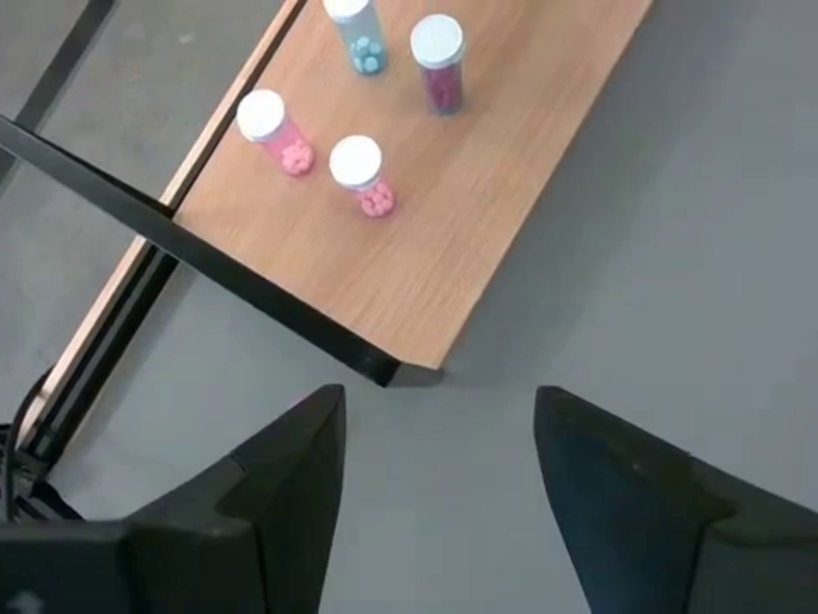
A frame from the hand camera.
Question: If you had to point to where the small pink bottle at pixel (268, 127) is, would you point right or left of centre?
A) right
B) left
Answer: B) left

Question: If you widened the canvas to add room next to the white cap at pixel (438, 31) on the side away from the small pink bottle at pixel (268, 127), which edge would you extend, left or right?
A) left
B) right
Answer: B) right

